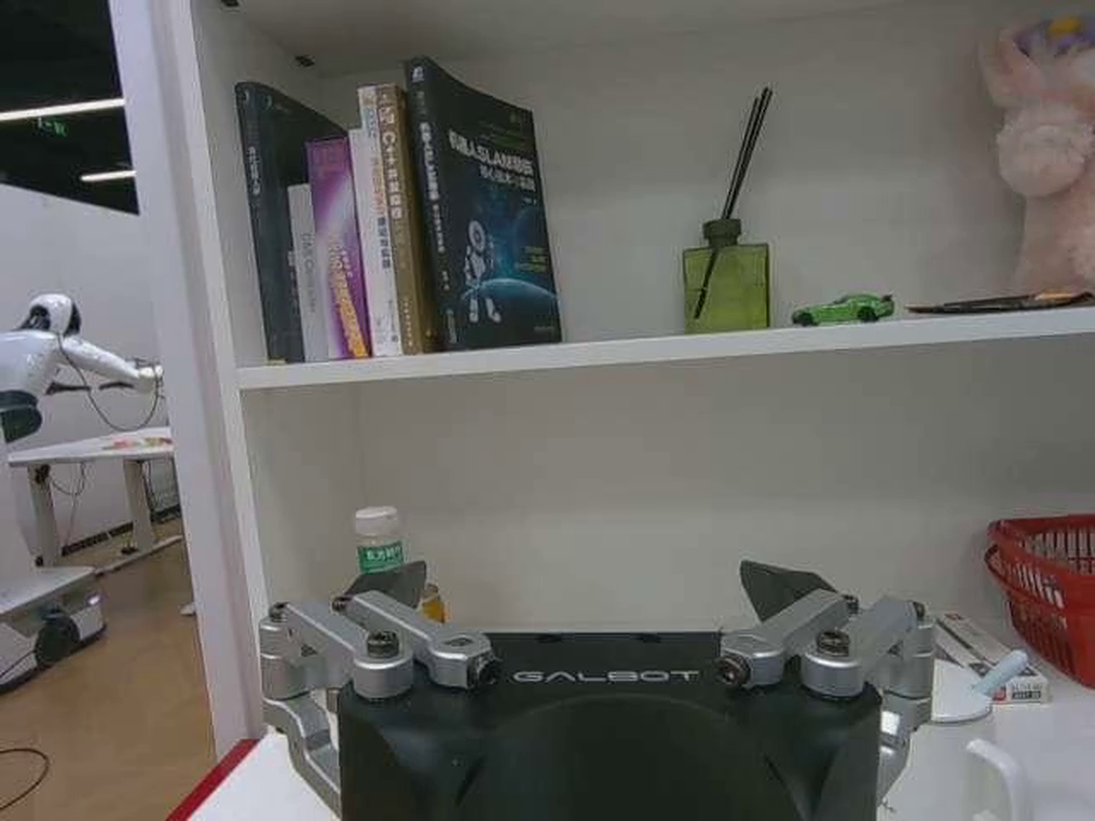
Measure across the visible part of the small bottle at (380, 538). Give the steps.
Actual size ≈ 3.8 cm
Endpoints: (357, 541), (400, 537)
Size in the image = √((400 − 357)² + (541 − 537)²) = 43 px
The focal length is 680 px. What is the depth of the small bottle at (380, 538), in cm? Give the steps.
Distance from the camera = focal length × actual size ÷ size in the image = 680 × 3.8 ÷ 43 = 60.1 cm
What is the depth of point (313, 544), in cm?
69.9
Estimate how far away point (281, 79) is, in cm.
68.7
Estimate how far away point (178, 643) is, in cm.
268.5
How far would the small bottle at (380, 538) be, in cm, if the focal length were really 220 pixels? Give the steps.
Distance from the camera = focal length × actual size ÷ size in the image = 220 × 3.8 ÷ 43 = 19.4 cm
